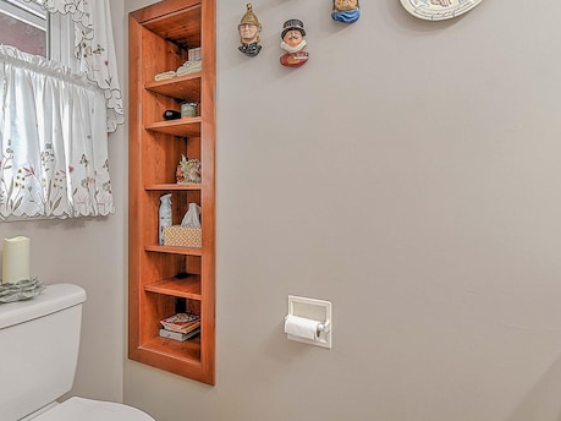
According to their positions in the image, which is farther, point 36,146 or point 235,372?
point 235,372

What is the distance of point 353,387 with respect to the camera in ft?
4.06

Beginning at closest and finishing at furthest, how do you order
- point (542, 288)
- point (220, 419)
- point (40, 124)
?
point (542, 288) < point (40, 124) < point (220, 419)

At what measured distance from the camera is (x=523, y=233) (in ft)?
3.40

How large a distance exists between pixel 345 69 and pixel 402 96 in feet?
0.72

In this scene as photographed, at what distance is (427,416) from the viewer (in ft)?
3.78

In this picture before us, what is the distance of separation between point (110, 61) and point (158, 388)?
1.52 meters

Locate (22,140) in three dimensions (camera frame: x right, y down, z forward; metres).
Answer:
(-0.95, -0.26, 1.17)

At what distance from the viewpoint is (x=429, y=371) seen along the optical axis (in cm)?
114

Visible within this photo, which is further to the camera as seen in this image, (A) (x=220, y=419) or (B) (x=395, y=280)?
(A) (x=220, y=419)

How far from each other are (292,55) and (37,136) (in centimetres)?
100

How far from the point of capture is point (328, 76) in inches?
48.1

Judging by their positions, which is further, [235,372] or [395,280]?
[235,372]

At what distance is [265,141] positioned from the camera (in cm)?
133

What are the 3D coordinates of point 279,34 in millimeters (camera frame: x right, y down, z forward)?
(-9, -672, 1287)

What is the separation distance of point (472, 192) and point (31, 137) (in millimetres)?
1511

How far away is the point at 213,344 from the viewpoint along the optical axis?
1457 mm

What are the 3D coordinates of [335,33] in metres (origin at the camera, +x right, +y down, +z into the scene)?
(0.19, -0.62, 1.20)

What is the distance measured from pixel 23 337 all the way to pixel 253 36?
132 centimetres

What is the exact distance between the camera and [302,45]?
1226 mm

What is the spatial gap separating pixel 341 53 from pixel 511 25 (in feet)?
1.57

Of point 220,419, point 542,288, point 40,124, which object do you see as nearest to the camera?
point 542,288

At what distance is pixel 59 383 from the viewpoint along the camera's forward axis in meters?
1.20
